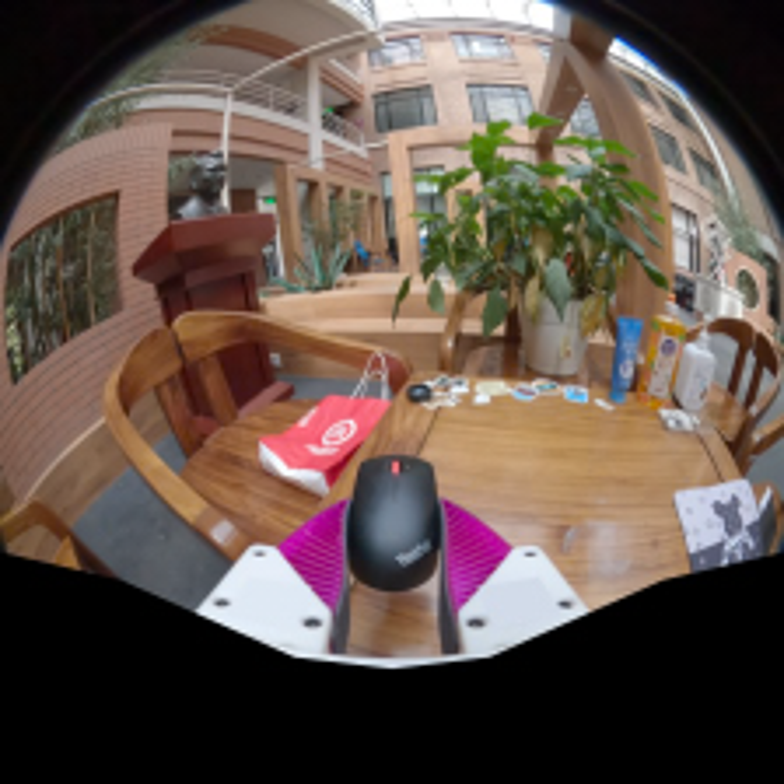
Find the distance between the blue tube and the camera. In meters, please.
0.410 meters

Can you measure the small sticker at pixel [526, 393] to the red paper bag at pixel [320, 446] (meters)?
0.442 meters

